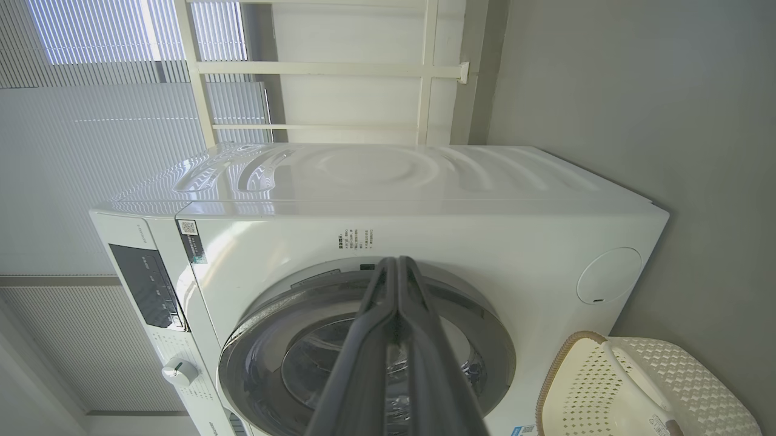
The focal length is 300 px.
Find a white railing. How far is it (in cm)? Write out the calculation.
Pixel: (427, 71)
Opposite edges: (189, 73), (467, 73)
Apparent span = 467 - 189 = 278 px
Real span ≈ 88.5 cm
Distance = focal length * real span / apparent span = 300 * 88.5 / 278 = 95.5 cm
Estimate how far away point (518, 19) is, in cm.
84.1
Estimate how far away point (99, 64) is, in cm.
102.0
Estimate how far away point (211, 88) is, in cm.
101.9
